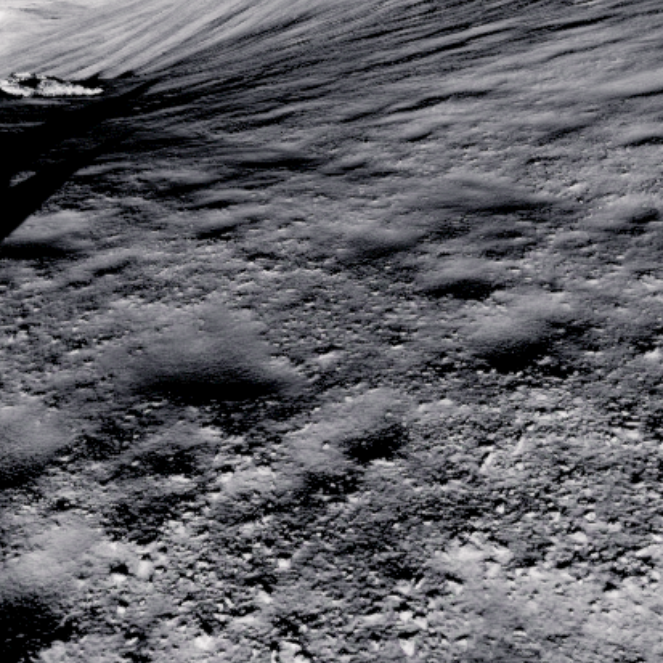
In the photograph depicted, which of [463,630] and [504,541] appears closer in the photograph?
[463,630]

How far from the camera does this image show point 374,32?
18.5 meters

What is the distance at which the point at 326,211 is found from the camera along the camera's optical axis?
6756 millimetres

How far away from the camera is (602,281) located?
185 inches

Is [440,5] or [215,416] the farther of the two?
[440,5]

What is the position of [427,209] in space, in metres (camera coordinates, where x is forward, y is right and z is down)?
(6.49, 1.17, -1.52)

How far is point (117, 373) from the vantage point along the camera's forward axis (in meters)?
4.33

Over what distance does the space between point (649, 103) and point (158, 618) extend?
29.8ft

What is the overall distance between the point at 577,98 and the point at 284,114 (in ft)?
19.3

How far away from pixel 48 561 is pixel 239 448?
4.33 ft

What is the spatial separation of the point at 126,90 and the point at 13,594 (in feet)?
81.3

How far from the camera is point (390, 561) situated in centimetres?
282

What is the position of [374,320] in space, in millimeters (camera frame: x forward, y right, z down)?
(4586, 368, -103)

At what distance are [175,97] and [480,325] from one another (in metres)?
16.3

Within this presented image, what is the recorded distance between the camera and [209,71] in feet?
69.4

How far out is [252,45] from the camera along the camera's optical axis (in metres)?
28.4

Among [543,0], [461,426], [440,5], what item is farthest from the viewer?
[440,5]

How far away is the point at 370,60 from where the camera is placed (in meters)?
14.3

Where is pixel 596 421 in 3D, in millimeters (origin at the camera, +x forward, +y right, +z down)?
(3396, 1660, 566)

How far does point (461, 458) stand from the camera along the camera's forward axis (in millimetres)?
3273

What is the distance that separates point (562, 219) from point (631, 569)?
4.09 meters

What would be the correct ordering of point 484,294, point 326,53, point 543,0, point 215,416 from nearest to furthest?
1. point 215,416
2. point 484,294
3. point 543,0
4. point 326,53
